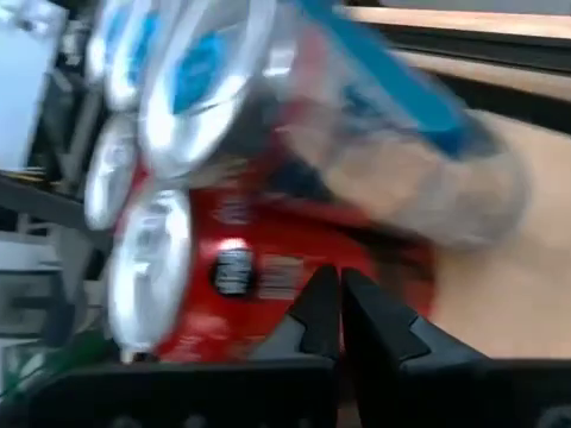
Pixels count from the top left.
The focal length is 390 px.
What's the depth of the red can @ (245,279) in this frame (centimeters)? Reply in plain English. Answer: The distance from the camera to the red can @ (245,279) comes out to 12.2 cm.
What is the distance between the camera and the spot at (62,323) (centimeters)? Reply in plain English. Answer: Measured from the camera, the spot at (62,323) is 280.1 cm away.
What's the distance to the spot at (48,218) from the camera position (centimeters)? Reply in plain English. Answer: Along the camera's viewing axis, the spot at (48,218) is 56.9 cm out.
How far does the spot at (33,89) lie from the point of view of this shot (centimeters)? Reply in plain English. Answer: The camera is separated from the spot at (33,89) by 259.4 cm.
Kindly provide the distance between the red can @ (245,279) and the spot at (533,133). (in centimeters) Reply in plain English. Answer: The actual distance between the red can @ (245,279) and the spot at (533,133) is close to 12.7 cm.
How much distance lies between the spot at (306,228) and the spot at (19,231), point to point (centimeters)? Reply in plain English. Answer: The actual distance between the spot at (306,228) and the spot at (19,231) is close to 353.4 cm.
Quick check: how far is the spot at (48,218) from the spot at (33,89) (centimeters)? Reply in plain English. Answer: The actual distance between the spot at (48,218) and the spot at (33,89) is close to 253.6 cm.
